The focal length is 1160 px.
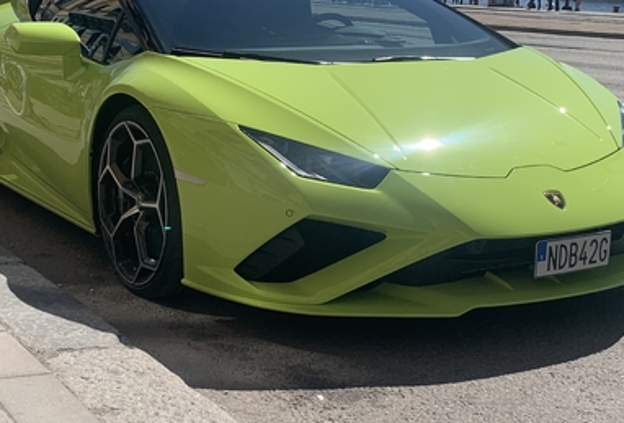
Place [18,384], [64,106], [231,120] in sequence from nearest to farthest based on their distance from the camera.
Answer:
[18,384] < [231,120] < [64,106]

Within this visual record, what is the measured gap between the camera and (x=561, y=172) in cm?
390

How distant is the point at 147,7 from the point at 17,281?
1219mm

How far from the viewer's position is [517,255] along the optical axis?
3.72m

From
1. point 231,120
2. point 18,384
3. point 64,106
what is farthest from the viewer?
point 64,106

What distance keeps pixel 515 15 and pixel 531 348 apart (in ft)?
117

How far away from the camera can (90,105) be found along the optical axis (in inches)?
178

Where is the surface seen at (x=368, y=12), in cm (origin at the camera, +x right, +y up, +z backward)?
(25, 90, -520)

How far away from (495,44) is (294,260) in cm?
188

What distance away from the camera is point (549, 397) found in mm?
3415

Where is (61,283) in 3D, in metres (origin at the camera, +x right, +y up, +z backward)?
(-0.99, -0.28, -4.54)

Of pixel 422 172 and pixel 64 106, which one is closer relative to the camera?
pixel 422 172

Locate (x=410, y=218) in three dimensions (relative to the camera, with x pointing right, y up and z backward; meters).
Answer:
(0.31, -0.02, -3.59)

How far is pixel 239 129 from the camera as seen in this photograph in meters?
3.79

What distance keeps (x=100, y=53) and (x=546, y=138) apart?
1.84 m

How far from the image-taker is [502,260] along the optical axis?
372 centimetres

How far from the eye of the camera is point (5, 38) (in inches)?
210

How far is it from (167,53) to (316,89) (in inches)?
26.0

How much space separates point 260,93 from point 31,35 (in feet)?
4.30

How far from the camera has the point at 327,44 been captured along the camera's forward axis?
4.71 meters

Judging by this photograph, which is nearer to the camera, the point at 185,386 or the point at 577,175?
the point at 185,386

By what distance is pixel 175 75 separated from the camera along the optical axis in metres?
4.17

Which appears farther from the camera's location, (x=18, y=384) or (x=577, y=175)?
(x=577, y=175)
